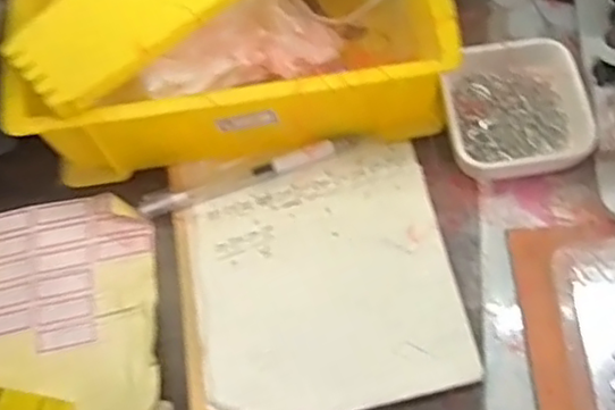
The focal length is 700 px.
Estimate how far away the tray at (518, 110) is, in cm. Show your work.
Opposite edges: (444, 110), (593, 110)
Actual span ≈ 9.0 cm
Span in pixels = 593 - 444 = 149 px
Distance = focal length × actual span / span in pixels = 700 × 9.0 / 149 = 42.3 cm
